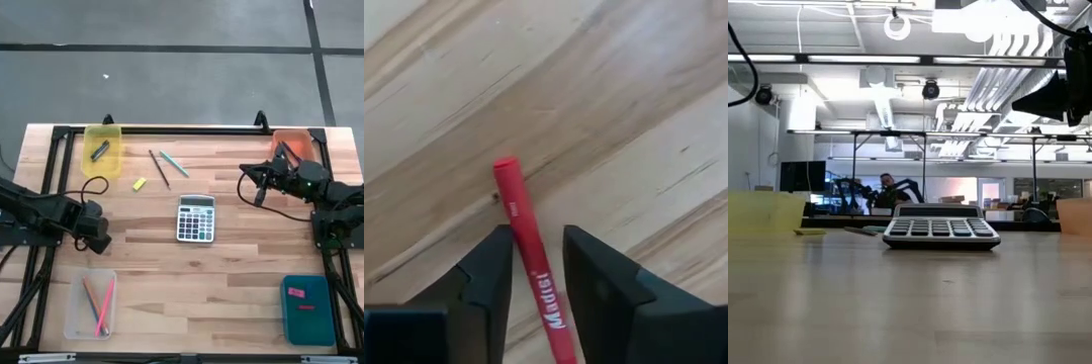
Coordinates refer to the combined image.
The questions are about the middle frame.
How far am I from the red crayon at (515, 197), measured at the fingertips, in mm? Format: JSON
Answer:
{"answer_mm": 23}
